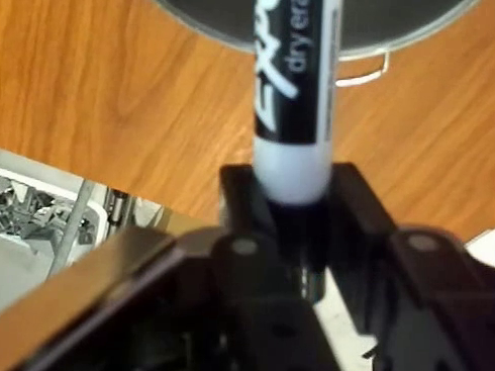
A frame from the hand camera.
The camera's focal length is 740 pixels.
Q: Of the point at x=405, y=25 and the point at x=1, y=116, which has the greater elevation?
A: The point at x=405, y=25.
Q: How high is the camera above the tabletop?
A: 20.2 cm.
